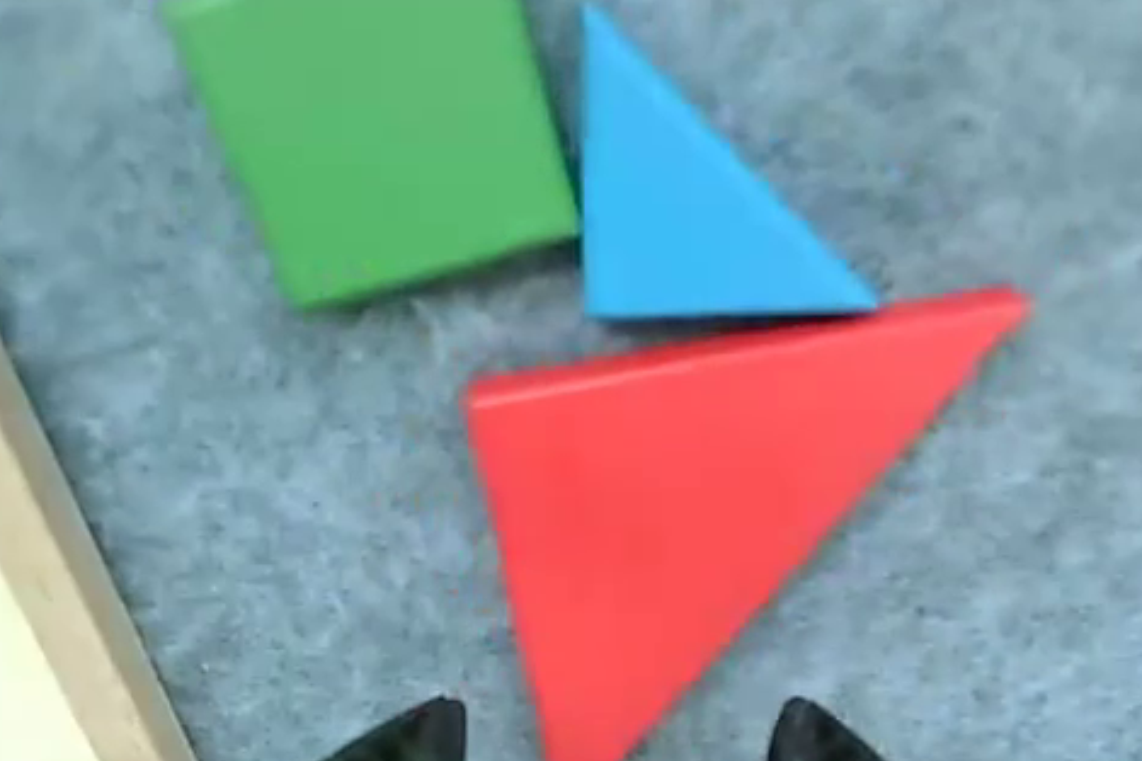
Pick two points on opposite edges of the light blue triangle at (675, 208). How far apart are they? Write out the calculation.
True span ≈ 2.2 cm
Edges: (585, 296), (735, 151)
Span in pixels = √((735 - 585)² + (296 - 151)²) = 209 px
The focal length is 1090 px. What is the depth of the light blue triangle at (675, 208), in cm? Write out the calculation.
Distance from the camera = focal length × true span / span in pixels = 1090 × 2.2 / 209 = 11.5 cm
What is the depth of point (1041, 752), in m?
0.168
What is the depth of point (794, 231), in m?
0.122
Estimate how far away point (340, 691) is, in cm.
16.4
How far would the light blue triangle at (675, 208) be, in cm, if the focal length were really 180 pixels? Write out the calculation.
Distance from the camera = focal length × true span / span in pixels = 180 × 2.2 / 209 = 1.9 cm
